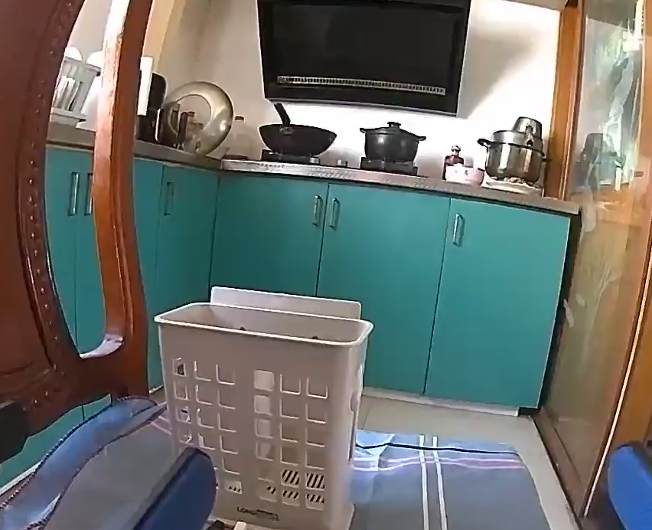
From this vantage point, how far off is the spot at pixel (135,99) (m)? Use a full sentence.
The spot at pixel (135,99) sits 0.435m from the camera.
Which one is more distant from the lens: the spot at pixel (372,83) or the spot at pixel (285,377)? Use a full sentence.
In this photo, of the spot at pixel (372,83) and the spot at pixel (285,377), the more distant one is the spot at pixel (372,83).
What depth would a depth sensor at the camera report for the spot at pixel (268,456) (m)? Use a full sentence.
The estimated depth of the spot at pixel (268,456) from the camera is 0.298m.
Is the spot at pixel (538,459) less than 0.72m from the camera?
no
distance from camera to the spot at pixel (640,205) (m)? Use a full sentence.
The camera depth at the spot at pixel (640,205) is 0.941m.
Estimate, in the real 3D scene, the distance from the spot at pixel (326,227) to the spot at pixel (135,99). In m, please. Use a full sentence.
The Euclidean distance from the spot at pixel (326,227) to the spot at pixel (135,99) measures 1.219m.
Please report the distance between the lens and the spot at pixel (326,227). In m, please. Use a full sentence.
The spot at pixel (326,227) has a depth from the camera of 1.637m.
